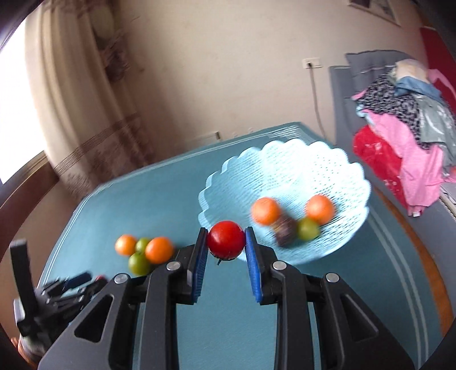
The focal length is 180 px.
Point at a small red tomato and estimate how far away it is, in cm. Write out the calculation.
Position in the image: (225, 236)
Opposite edges: (209, 231), (242, 249)
Apparent size = √((242 - 209)² + (249 - 231)²) = 38 px
Physical size ≈ 2.5 cm
Distance from the camera = focal length × physical size / apparent size = 180 × 2.5 / 38 = 11.8 cm
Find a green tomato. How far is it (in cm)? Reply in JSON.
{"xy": [307, 228], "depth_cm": 17.9}
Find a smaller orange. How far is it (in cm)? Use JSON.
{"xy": [159, 249], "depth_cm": 22.0}
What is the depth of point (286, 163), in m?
0.283
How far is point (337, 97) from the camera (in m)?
1.176
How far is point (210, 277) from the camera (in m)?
0.197
